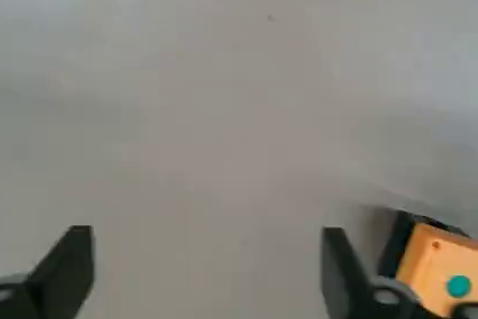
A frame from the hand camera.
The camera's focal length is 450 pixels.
Determine the lateral and vertical displacement of the end effector required to align it with the green button in the gripper's frame.
=> Right 199 millimeters / down 144 millimeters
how much further forward from the gripper tips to the green button
=> Roughly 211 millimeters
